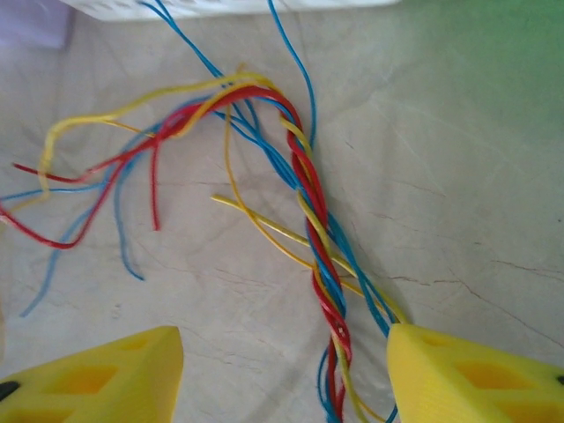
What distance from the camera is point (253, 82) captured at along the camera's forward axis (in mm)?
177

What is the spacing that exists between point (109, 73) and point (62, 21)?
64 millimetres

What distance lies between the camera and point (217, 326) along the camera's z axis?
195 mm

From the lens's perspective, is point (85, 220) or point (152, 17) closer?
point (152, 17)

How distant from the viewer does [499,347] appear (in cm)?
13.9

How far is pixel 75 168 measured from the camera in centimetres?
24.1

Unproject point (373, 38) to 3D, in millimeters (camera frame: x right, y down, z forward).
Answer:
(43, -79, 157)

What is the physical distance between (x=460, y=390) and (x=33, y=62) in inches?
12.87

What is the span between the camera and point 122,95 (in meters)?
0.221

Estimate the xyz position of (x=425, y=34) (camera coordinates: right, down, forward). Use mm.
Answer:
(63, -77, 148)

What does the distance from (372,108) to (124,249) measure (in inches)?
6.77

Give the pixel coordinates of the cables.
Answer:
[308,203]

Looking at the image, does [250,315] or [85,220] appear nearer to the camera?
[250,315]

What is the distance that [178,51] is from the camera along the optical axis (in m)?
0.202

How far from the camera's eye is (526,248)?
0.134 meters

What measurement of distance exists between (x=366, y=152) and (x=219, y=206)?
3.30 inches

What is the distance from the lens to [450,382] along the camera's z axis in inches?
2.46

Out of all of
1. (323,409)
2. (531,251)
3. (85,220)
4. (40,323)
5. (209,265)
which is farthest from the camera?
(40,323)
